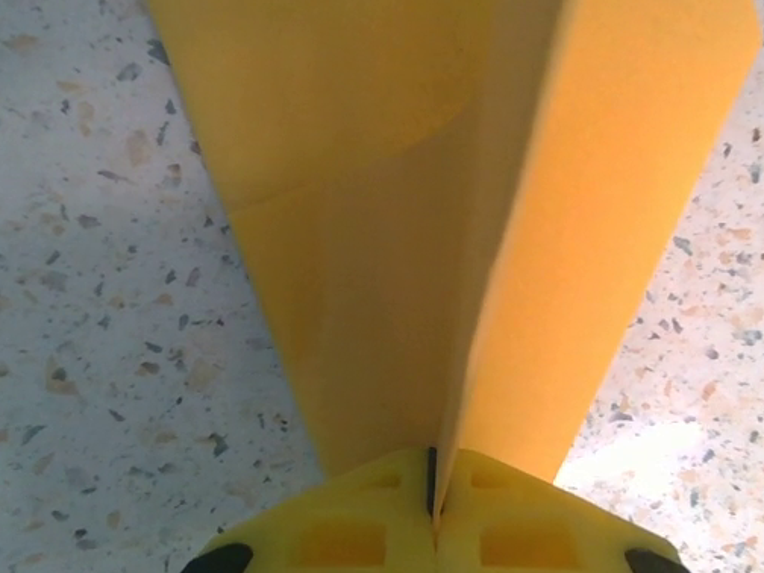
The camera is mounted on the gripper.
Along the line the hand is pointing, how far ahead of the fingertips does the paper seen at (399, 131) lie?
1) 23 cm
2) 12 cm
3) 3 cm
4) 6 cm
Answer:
3)
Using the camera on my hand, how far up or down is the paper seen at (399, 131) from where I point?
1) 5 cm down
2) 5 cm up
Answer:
2)
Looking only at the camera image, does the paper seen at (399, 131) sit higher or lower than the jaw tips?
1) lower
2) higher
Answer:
2)
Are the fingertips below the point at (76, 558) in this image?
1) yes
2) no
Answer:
2)
